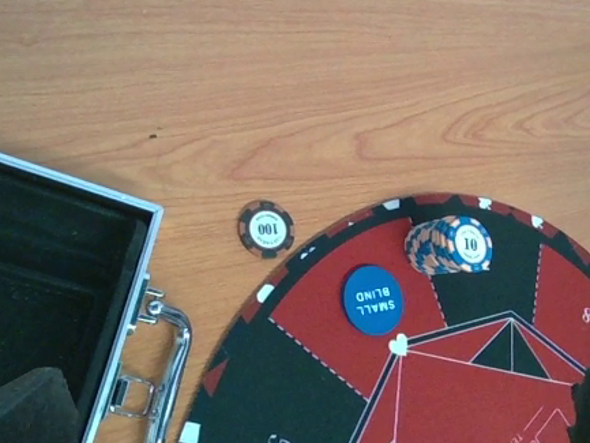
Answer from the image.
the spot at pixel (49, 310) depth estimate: 29.4 cm
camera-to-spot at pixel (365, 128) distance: 42.6 cm
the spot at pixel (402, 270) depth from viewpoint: 39.8 cm
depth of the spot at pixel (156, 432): 29.6 cm
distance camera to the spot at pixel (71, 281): 29.3 cm
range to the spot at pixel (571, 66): 56.5 cm
